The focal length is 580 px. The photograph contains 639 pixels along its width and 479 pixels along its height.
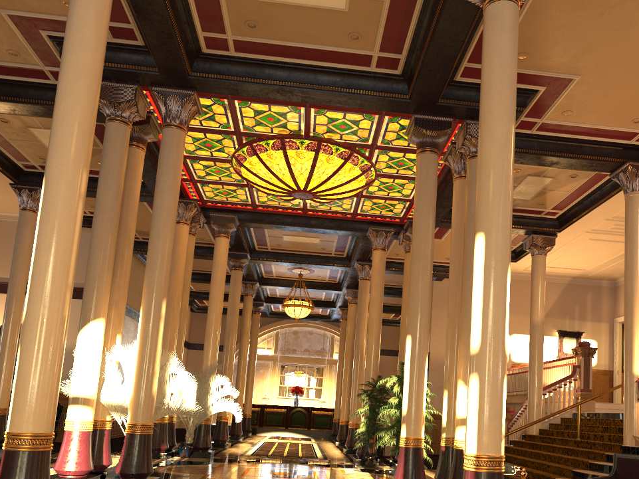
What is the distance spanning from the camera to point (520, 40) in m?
7.98

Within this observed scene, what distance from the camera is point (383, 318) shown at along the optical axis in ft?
97.4

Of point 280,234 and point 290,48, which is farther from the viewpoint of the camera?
point 280,234

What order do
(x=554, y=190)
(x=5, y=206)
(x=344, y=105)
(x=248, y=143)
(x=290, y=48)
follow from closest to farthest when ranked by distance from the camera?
1. (x=290, y=48)
2. (x=344, y=105)
3. (x=248, y=143)
4. (x=554, y=190)
5. (x=5, y=206)

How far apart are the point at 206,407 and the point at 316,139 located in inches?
255

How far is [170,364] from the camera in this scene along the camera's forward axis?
29.1 feet

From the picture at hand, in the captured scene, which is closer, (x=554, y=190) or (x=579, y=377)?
(x=554, y=190)

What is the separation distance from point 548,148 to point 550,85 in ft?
5.63

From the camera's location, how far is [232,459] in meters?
13.0

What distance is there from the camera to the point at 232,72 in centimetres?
902

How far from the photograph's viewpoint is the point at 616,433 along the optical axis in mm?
10245

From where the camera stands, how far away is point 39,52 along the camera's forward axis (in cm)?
936

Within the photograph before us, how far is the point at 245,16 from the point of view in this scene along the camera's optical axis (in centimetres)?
810

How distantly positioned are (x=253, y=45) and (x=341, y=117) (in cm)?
216

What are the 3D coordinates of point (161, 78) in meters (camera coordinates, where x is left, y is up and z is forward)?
(2.30, 2.29, 9.12)

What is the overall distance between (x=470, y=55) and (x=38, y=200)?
1030 cm

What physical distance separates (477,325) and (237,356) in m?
25.6

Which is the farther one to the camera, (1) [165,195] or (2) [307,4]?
(1) [165,195]

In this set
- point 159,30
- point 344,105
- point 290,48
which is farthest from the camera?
point 344,105

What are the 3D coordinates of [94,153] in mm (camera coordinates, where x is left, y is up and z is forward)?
(4602, 1701, 12652)

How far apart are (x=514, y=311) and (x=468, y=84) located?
12.3 metres

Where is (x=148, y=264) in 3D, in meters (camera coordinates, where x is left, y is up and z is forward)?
(2.48, -0.39, 8.69)

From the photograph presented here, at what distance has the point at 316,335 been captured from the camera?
3018cm
